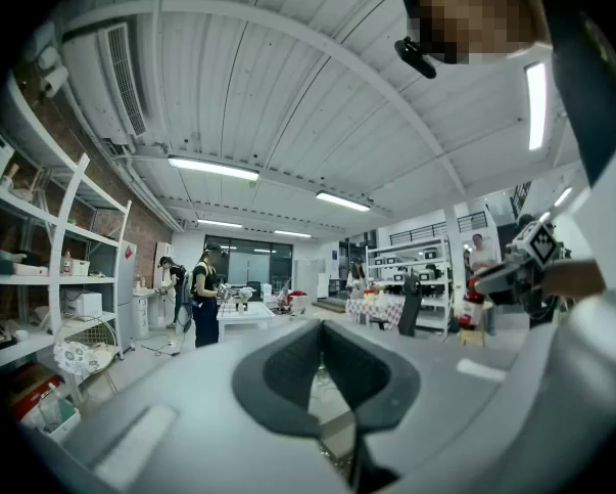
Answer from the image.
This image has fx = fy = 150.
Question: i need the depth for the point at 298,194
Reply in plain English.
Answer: Its depth is about 3.18 meters.

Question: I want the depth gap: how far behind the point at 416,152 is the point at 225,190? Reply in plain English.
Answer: By about 1.21 meters.

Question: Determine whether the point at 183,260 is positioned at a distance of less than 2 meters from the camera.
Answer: No.

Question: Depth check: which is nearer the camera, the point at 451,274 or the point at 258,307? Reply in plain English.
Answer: That would be the point at 258,307.

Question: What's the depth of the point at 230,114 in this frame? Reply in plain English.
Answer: Its depth is about 1.29 meters.

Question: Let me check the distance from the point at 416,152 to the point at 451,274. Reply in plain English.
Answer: It comes to 2.51 meters.

